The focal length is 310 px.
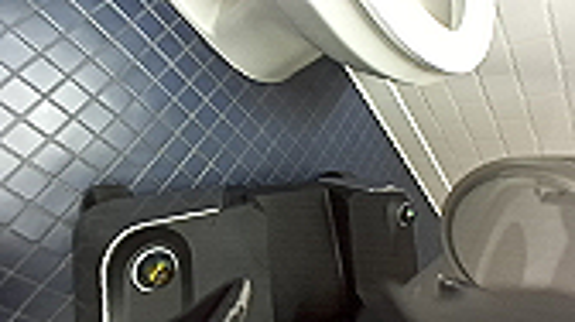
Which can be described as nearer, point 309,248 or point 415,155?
point 309,248

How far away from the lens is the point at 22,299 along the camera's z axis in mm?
527

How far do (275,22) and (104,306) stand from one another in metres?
0.527

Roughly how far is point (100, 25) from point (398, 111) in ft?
2.914

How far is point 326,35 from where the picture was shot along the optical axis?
42.5 centimetres

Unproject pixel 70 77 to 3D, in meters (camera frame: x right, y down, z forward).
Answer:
(-0.402, -0.175, 0.574)

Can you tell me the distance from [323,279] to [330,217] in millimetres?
125

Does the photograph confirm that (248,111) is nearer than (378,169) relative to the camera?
Yes

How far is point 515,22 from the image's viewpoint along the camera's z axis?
647 millimetres

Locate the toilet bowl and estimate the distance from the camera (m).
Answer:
[385,39], 0.401 m

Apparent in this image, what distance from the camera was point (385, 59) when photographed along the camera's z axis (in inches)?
17.23

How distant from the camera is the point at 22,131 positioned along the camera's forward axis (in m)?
0.533

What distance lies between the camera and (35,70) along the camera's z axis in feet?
1.787

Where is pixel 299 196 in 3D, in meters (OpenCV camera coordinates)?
(0.032, 0.054, 0.616)

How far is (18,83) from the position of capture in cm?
53.1

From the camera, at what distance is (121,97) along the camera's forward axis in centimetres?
62.3

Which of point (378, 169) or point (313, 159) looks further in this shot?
point (378, 169)

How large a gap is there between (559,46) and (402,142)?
22.74 inches
